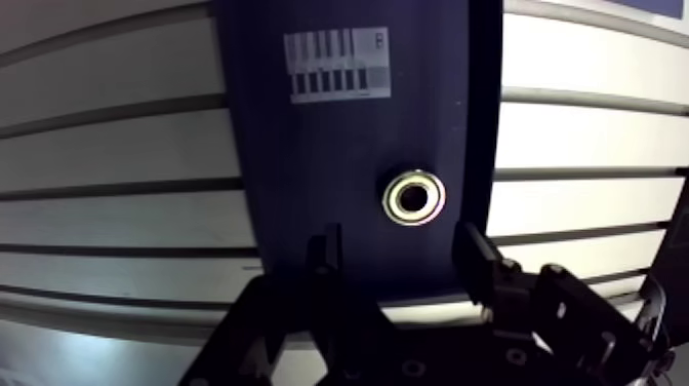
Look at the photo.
Taking the dark blue housing block at (307, 154) as reference, the bearing at (414, 197) appears on the right side in the photo.
The white striped label at (338, 64) is the target; the vertical direction the dark blue housing block at (307, 154) needs to travel in the image is up.
Sliding the white striped label at (338, 64) over to the bearing at (414, 197) would move it in the image in this vertical direction: down.
